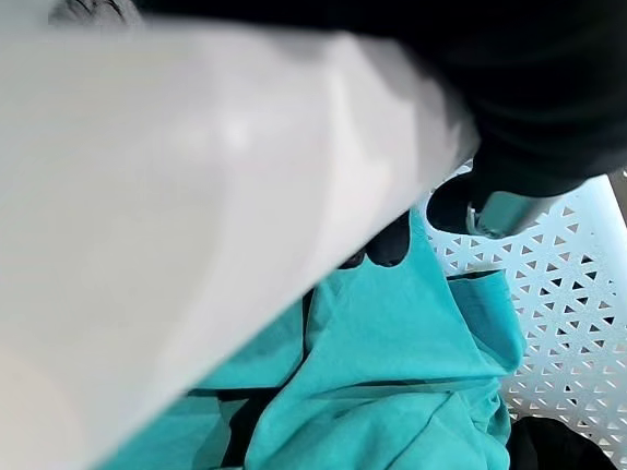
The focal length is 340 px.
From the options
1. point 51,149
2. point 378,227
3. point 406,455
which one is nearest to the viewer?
point 51,149

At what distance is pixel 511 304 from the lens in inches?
7.91

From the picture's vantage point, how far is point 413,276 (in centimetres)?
20.2

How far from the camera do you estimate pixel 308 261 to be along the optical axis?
65 millimetres

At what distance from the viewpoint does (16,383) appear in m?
0.043

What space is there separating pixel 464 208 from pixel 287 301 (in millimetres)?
64

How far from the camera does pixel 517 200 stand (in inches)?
3.07

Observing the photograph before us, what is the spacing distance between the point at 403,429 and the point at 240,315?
0.119m

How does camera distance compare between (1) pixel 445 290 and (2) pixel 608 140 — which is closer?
(2) pixel 608 140

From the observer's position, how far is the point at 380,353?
169 millimetres

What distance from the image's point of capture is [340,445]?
13.4cm

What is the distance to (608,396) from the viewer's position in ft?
0.671

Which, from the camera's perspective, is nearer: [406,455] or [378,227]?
[378,227]

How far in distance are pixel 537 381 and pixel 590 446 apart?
56 millimetres

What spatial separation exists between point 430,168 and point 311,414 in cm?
12.0

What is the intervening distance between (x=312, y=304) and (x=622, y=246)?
0.544 feet

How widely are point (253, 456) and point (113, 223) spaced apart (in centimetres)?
12.3

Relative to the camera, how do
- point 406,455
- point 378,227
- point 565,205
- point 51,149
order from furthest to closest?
1. point 565,205
2. point 406,455
3. point 378,227
4. point 51,149

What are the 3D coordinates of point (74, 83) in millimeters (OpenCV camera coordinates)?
(-28, -18, 43)

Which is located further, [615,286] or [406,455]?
[615,286]

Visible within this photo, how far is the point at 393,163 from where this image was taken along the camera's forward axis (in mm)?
65

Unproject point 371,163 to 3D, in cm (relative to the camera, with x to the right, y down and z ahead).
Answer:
(1.1, -1.3, 6.2)

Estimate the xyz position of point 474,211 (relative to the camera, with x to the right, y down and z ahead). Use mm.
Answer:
(46, -7, 96)
